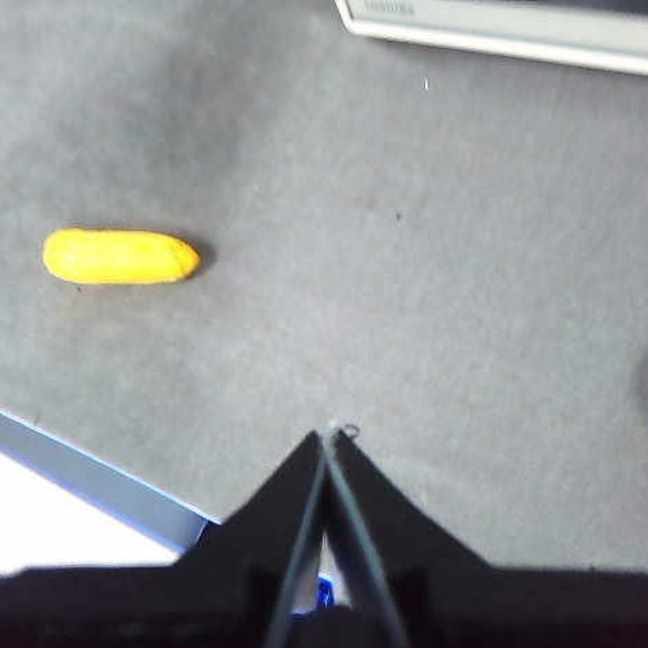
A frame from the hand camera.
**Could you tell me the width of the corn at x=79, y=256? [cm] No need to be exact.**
4

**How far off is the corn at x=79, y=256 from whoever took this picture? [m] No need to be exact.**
0.48

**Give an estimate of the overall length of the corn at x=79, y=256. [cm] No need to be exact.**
13

